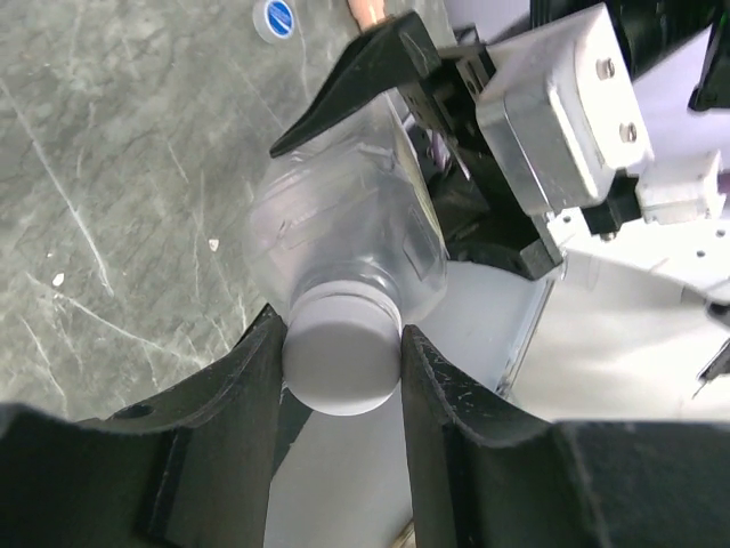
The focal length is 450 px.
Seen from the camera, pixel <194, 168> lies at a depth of 325 millimeters.
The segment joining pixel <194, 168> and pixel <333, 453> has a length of 322 millimeters.
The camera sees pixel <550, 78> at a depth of 109 millimeters.
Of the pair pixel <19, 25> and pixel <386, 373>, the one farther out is pixel <19, 25>.
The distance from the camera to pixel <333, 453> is 477 millimeters.
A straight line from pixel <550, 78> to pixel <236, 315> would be 311 millimeters long.
